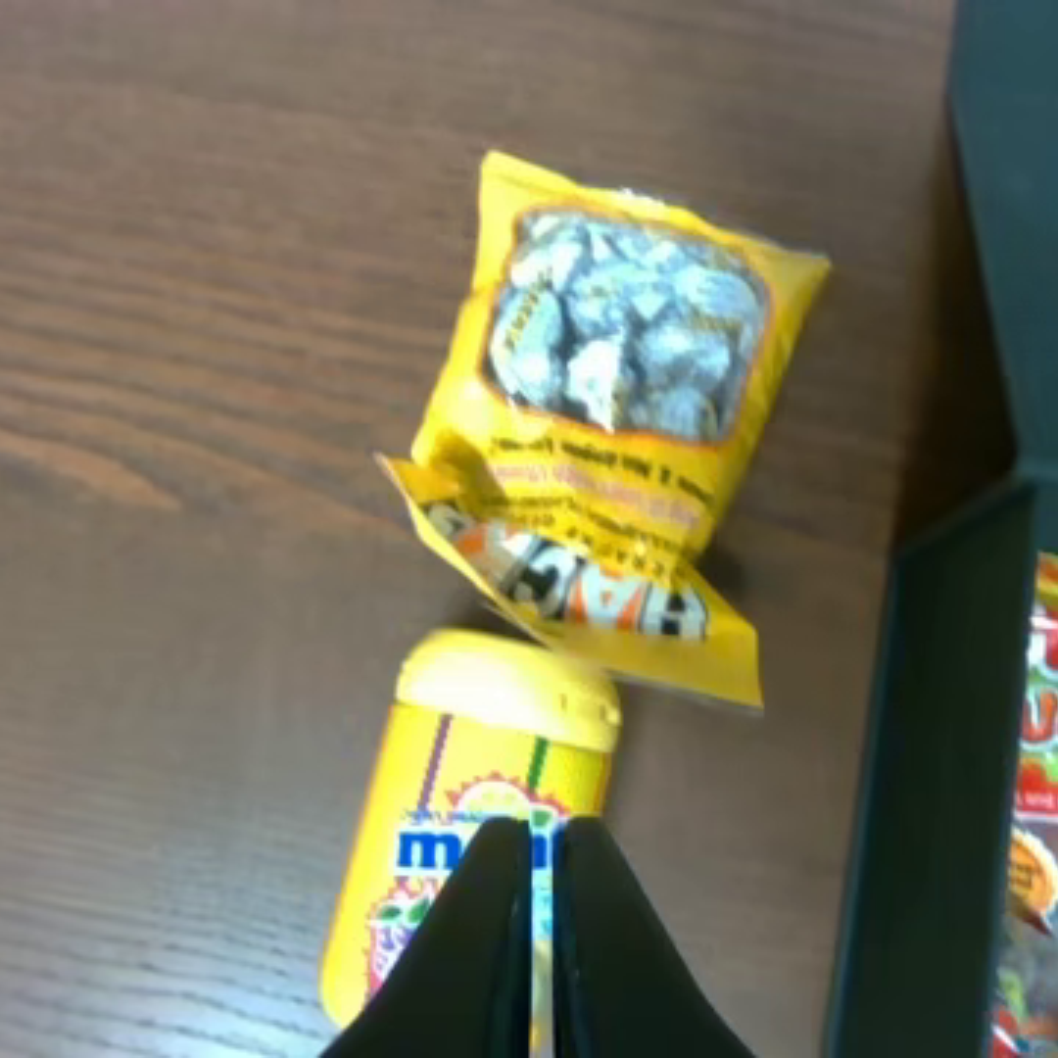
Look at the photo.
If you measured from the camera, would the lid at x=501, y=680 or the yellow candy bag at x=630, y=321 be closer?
The lid.
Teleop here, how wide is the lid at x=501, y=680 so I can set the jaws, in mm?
Approx. 19 millimeters.
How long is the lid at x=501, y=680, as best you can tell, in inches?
Approx. 2 inches.
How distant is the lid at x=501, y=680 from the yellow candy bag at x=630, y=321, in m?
Approx. 0.11 meters.
